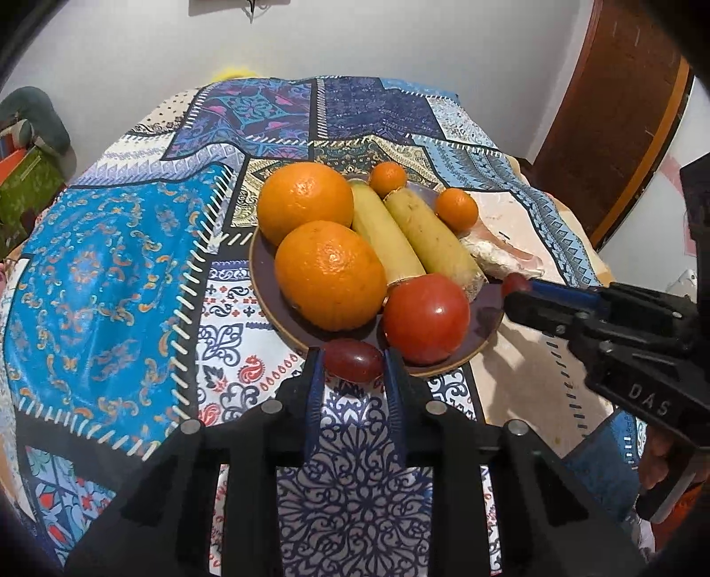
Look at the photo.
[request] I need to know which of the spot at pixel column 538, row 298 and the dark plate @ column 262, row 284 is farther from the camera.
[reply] dark plate @ column 262, row 284
